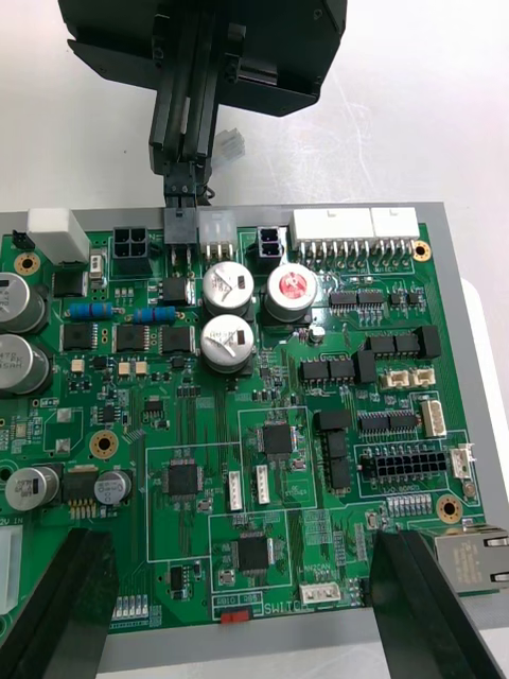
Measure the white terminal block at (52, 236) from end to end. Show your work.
True size ≈ 2.1 cm
Edges: (29, 236), (86, 236)
Size in pixels = 86 − 29 = 57 px
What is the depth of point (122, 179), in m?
0.35
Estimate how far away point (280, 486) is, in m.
0.14
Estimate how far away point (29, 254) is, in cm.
15.9
